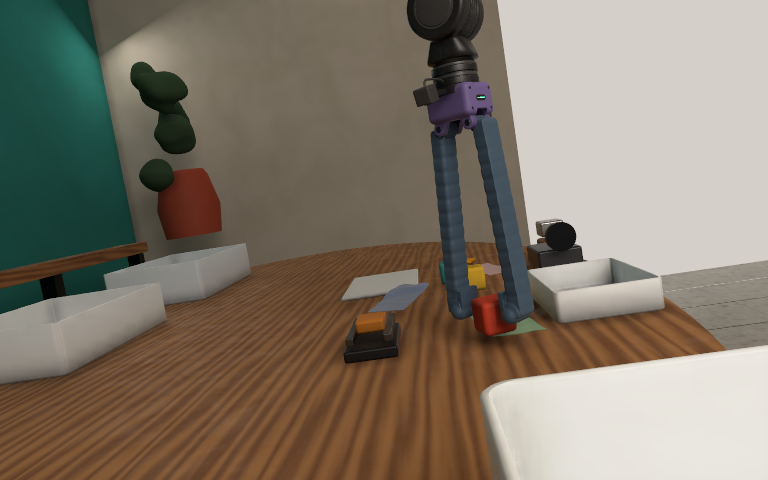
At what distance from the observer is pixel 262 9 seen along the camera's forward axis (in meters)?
3.42

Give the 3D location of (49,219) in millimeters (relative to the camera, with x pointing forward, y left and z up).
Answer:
(2810, 1657, 102)

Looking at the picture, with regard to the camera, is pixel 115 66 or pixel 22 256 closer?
pixel 22 256

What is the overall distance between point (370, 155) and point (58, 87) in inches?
68.78

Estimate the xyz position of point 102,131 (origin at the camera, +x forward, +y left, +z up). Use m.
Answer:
(3.419, 1.697, 0.654)

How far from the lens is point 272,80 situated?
3.46 meters

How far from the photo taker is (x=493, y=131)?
75.8 cm

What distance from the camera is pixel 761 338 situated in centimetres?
268.1

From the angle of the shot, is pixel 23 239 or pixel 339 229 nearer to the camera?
pixel 23 239

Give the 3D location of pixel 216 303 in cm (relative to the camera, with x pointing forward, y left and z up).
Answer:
(158.5, 46.8, -17.7)

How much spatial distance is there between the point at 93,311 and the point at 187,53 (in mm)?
2748

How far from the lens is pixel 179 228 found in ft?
9.91

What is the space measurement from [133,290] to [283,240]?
2.13 meters

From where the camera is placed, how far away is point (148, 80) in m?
2.80

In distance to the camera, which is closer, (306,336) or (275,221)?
(306,336)

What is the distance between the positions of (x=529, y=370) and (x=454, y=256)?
0.693 ft

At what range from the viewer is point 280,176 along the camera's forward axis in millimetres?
3519

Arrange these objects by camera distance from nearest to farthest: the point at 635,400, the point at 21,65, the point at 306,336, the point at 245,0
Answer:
the point at 635,400
the point at 306,336
the point at 21,65
the point at 245,0

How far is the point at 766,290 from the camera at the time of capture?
11.320 feet

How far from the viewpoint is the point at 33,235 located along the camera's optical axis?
105.41 inches

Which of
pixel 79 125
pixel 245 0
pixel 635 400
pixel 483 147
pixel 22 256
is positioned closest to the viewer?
pixel 635 400

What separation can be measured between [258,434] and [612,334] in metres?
0.48

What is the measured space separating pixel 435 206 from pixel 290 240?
0.93 meters
